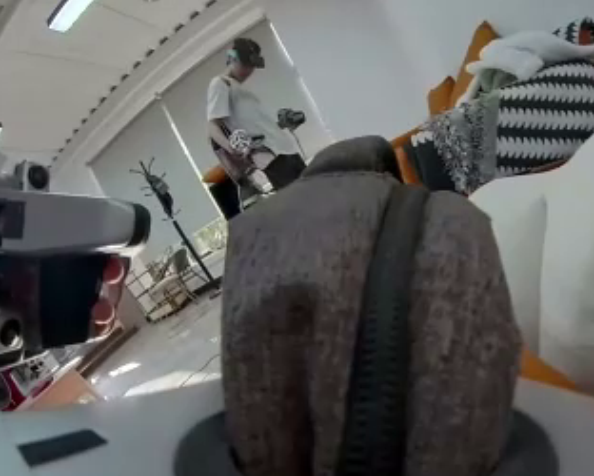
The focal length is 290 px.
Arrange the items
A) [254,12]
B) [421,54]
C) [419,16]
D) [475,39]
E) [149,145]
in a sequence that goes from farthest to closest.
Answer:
1. [149,145]
2. [254,12]
3. [421,54]
4. [419,16]
5. [475,39]

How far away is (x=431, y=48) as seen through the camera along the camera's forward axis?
156.7 centimetres

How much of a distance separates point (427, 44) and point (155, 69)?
302.9 centimetres

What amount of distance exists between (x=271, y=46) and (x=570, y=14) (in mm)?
2992

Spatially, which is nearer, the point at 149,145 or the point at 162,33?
the point at 162,33

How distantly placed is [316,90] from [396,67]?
84.7cm

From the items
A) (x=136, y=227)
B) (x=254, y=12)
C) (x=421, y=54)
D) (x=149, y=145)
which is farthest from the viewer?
(x=149, y=145)

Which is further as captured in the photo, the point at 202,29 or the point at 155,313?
the point at 155,313

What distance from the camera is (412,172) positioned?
1.855ft

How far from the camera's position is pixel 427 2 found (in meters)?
1.22

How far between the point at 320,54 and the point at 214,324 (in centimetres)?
271.1

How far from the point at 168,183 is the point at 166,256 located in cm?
93.6

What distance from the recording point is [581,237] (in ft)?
0.62

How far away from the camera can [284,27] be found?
262.9 centimetres

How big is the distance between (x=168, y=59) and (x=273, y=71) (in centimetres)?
127.1

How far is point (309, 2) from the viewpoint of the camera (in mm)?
2469

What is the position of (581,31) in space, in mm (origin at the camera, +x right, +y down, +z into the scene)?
(677, -518, 377)

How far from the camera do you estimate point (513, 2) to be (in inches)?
23.59

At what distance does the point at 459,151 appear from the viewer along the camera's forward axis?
48.5 cm

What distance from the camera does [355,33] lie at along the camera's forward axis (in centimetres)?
243.0

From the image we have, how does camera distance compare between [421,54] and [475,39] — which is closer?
[475,39]

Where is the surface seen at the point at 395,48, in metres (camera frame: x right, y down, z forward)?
(0.881, -1.873, 2.356)

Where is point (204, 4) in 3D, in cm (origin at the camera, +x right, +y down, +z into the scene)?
(-115.3, -245.7, 262.7)
